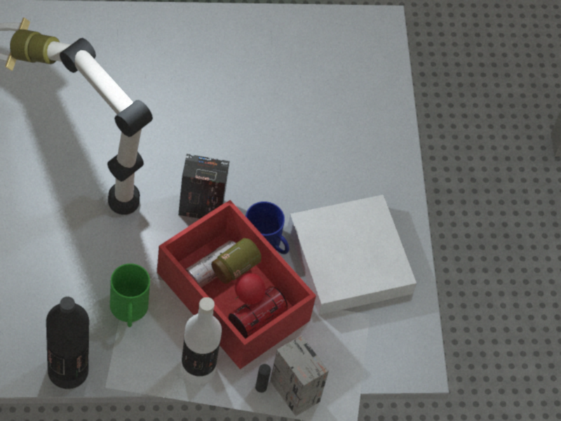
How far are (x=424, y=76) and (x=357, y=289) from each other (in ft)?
5.309

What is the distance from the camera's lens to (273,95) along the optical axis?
4.200 metres

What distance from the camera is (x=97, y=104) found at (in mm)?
4135

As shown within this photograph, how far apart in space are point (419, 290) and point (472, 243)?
1.146m

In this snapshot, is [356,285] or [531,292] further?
[531,292]

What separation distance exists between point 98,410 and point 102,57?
40.46 inches

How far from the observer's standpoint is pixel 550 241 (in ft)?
16.766

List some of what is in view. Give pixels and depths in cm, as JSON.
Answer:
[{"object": "can", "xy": [259, 312], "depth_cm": 381.7}]

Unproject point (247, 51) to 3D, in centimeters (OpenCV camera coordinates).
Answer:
(-7.9, -38.6, 425.8)

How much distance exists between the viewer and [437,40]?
17.871 feet

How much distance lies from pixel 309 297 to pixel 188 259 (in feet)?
1.049

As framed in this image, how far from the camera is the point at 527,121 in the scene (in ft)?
17.460

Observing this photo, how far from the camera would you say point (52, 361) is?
12.007 ft

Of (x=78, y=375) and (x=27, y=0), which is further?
(x=27, y=0)

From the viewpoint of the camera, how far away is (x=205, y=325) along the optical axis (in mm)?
3597

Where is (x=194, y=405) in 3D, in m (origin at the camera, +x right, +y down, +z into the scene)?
(-0.232, 0.527, 4.728)

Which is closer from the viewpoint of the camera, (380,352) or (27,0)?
(380,352)

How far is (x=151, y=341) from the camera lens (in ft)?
12.565
